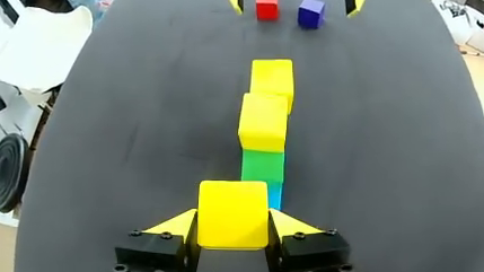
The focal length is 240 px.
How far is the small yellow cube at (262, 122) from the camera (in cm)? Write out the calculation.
Physical span ≈ 4.0 cm
Endpoints: (260, 151), (266, 93)
Apparent span = sqrt((266 - 260)^2 + (151 - 93)^2) = 58 px
Depth = focal length * physical span / apparent span = 240 * 4.0 / 58 = 16.6 cm
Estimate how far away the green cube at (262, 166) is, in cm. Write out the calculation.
Physical span ≈ 3.0 cm
Endpoints: (242, 165), (283, 168)
Apparent span = sqrt((283 - 242)^2 + (168 - 165)^2) = 41 px
Depth = focal length * physical span / apparent span = 240 * 3.0 / 41 = 17.6 cm
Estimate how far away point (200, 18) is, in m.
0.344
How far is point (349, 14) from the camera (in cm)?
15.5
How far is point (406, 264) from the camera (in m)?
0.159
